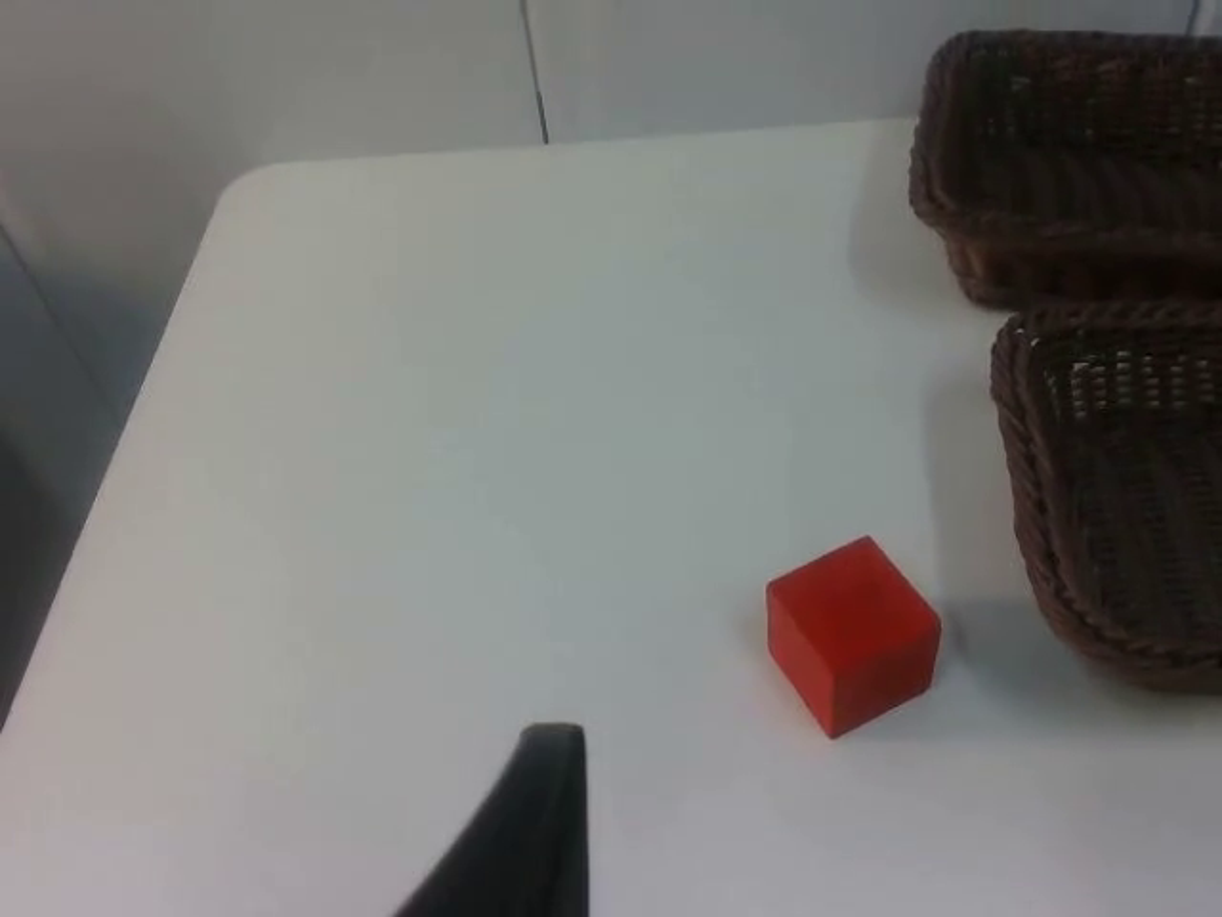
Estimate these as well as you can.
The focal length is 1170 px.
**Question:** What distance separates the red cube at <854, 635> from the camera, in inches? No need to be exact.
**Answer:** 17in

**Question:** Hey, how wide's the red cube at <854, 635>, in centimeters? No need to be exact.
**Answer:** 6cm

